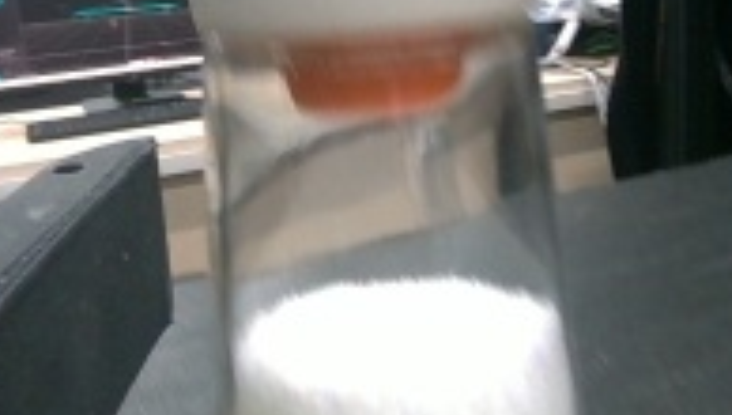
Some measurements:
* **3D distance between the surface at 28,96 and the surface at 647,239:** 1.81 m
* **3D distance between the surface at 549,28 and the surface at 730,149:** 0.70 m
* **3D distance between the surface at 118,58 and the surface at 681,307:** 1.80 m
* **farther item, the surface at 730,149 vs the surface at 69,32:** The surface at 69,32
